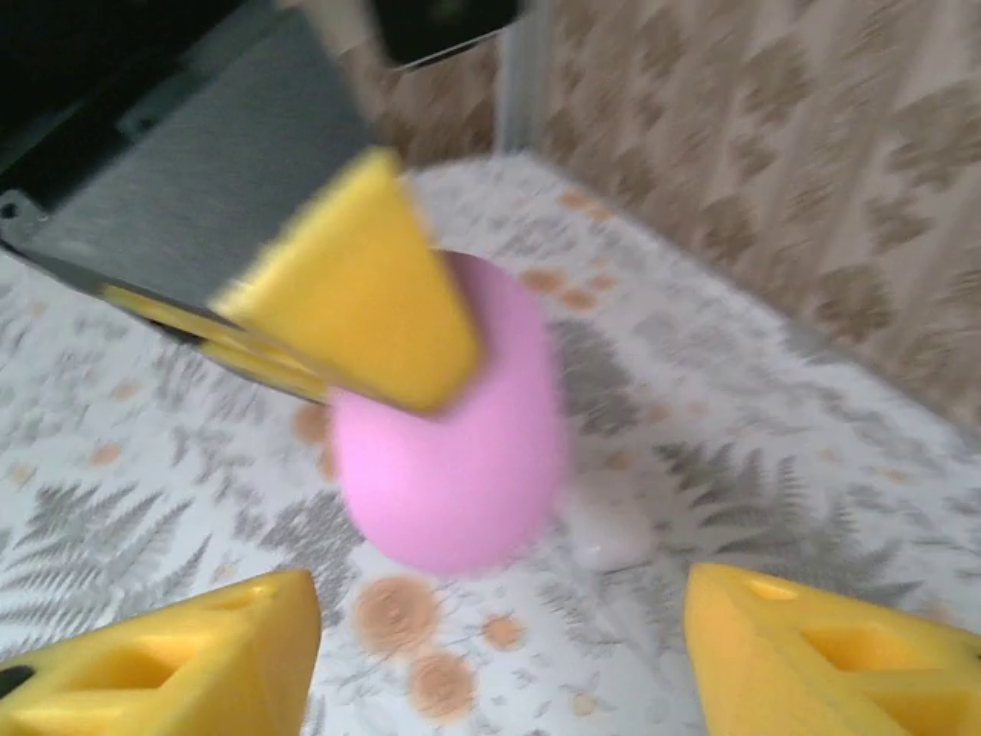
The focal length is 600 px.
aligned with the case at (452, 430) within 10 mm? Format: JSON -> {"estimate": false}
